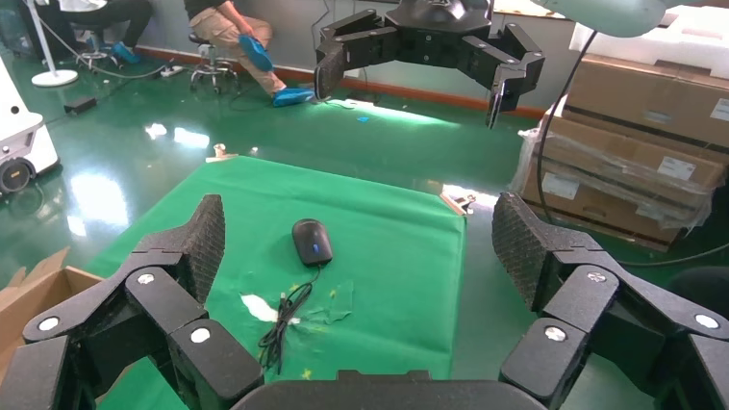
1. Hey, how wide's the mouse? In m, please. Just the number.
0.065
